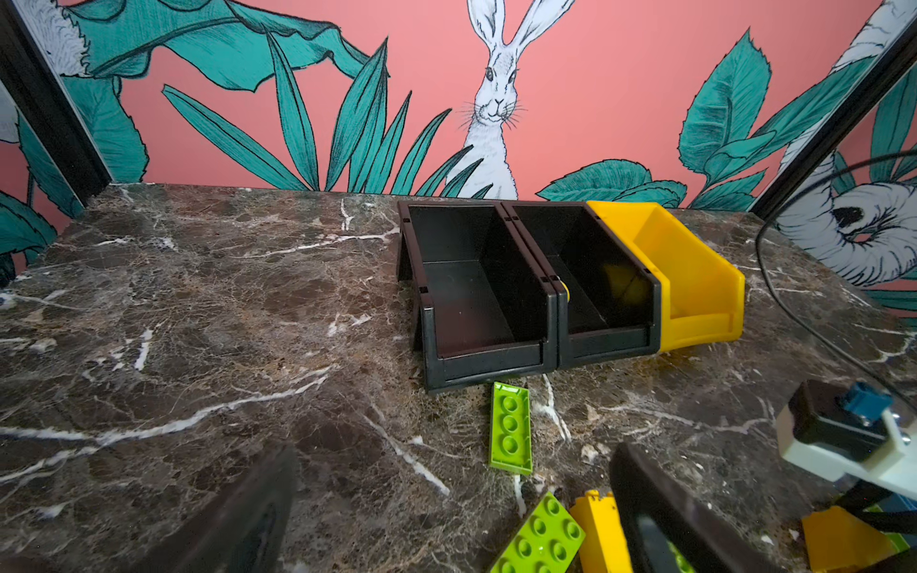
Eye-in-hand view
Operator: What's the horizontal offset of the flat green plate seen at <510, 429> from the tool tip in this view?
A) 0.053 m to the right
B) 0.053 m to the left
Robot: A
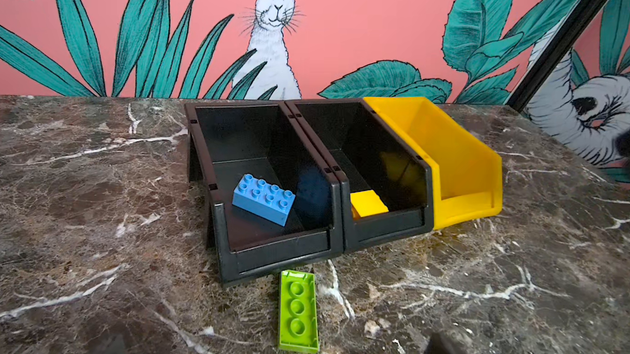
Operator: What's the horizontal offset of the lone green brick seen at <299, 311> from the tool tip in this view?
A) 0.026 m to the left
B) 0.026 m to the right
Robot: B
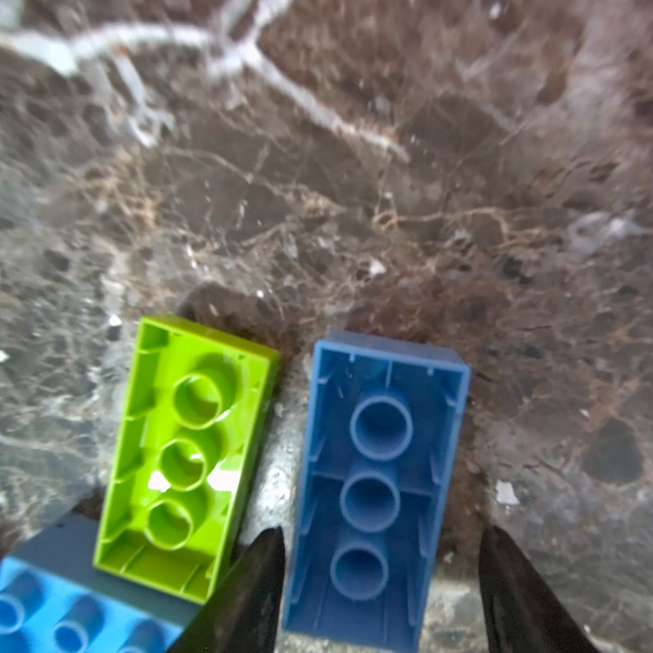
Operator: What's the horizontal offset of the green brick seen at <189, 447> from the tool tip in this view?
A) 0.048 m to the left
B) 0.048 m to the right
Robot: A
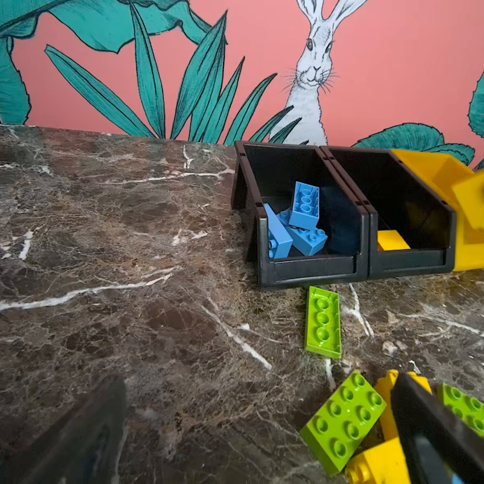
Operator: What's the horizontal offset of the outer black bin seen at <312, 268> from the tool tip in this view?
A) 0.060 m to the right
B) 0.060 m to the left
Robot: A
